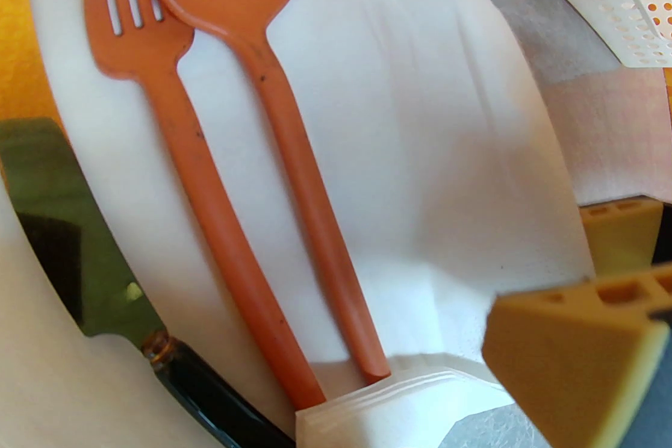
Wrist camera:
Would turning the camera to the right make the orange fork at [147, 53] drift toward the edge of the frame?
Yes.
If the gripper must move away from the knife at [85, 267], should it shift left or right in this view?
Right.
